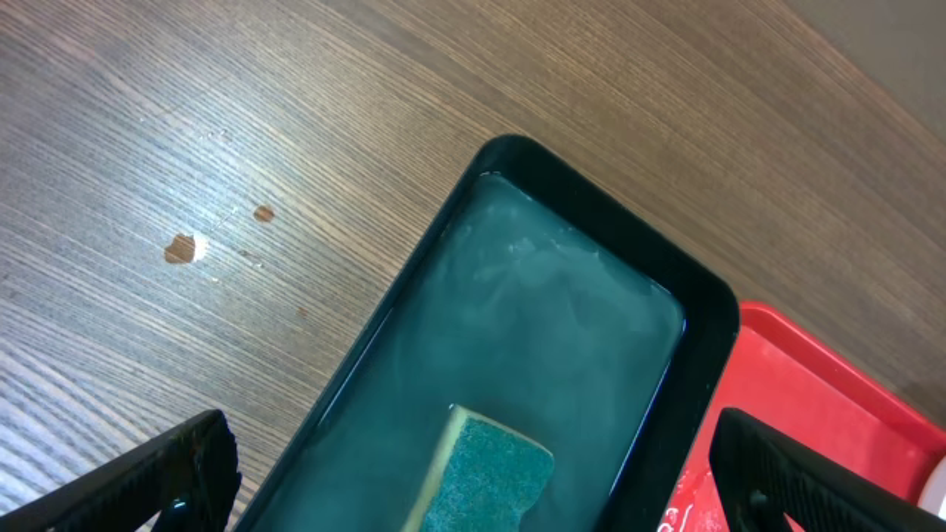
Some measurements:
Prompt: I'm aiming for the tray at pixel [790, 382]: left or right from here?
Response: Right

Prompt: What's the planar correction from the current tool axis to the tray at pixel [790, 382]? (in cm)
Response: 22.0 cm to the right, 14.6 cm down

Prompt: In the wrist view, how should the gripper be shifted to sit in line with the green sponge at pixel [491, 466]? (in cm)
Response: 0.9 cm to the right, 12.4 cm down

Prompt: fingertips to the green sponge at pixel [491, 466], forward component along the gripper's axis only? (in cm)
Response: Around 10.1 cm

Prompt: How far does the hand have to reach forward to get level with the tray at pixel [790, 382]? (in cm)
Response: Around 19.2 cm

